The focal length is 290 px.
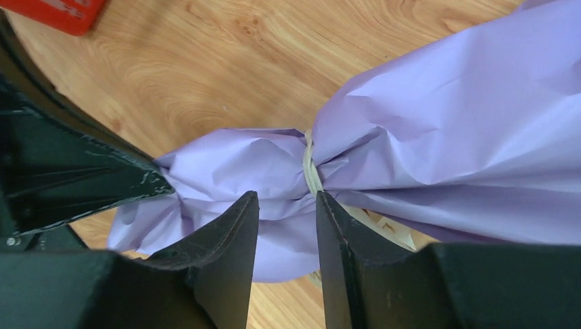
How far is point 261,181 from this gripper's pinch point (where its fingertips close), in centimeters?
2.0

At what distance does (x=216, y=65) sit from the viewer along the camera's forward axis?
0.908ft

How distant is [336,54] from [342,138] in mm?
131

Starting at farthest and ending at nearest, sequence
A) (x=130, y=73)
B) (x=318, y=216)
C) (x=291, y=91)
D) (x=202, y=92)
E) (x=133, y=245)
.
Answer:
(x=130, y=73) → (x=202, y=92) → (x=291, y=91) → (x=133, y=245) → (x=318, y=216)

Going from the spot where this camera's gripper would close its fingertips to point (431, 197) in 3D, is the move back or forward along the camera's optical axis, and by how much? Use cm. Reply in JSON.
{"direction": "back", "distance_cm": 1.9}

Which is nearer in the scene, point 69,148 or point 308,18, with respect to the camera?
point 69,148

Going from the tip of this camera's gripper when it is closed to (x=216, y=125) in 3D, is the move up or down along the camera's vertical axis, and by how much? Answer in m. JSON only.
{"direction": "up", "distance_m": 0.052}

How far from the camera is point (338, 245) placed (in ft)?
0.270

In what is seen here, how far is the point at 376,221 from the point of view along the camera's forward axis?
0.207 meters

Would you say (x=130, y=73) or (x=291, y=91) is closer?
(x=291, y=91)

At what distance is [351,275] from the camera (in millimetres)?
65

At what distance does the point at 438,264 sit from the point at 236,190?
0.463 feet

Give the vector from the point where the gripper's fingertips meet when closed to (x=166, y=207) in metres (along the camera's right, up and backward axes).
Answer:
(-0.072, -0.011, -0.041)

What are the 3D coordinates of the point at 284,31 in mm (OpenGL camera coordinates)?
(-3, 117, -260)

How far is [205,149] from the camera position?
165mm

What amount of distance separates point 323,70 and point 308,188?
12.5 cm

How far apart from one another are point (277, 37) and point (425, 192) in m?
0.195

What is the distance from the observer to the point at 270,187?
16.5 cm

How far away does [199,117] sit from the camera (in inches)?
10.88

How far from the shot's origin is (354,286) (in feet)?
0.206

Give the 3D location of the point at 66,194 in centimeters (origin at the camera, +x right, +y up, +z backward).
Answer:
(-11.8, -1.7, -15.5)

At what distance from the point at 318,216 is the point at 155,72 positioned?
0.815 ft

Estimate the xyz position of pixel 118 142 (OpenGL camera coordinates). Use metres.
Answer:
(-0.096, 0.011, -0.166)

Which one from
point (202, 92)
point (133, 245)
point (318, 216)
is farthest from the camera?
point (202, 92)

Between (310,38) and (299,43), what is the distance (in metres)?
0.010

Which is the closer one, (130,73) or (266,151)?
(266,151)

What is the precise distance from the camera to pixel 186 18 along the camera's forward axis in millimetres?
292
